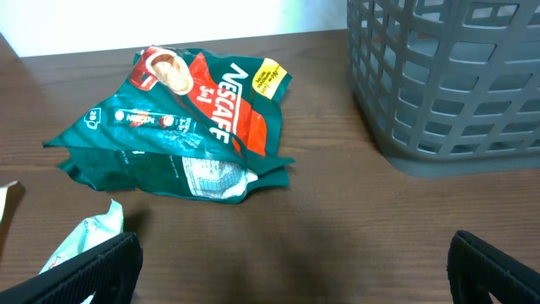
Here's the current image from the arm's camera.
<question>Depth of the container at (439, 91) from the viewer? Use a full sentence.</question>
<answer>The z-distance from the camera to the container at (439, 91) is 19.1 centimeters.</answer>
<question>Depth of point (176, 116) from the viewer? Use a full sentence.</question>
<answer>The z-distance from the camera to point (176, 116) is 23.9 centimeters.</answer>
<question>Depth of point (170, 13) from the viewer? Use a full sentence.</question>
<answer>The z-distance from the camera to point (170, 13) is 54.8 centimeters.</answer>
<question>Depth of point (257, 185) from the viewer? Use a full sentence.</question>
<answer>The z-distance from the camera to point (257, 185) is 25.6 centimeters.</answer>
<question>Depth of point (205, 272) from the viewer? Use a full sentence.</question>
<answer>The z-distance from the camera to point (205, 272) is 23.2 centimeters.</answer>
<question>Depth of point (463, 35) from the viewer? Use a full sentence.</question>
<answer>The z-distance from the camera to point (463, 35) is 15.6 centimeters.</answer>
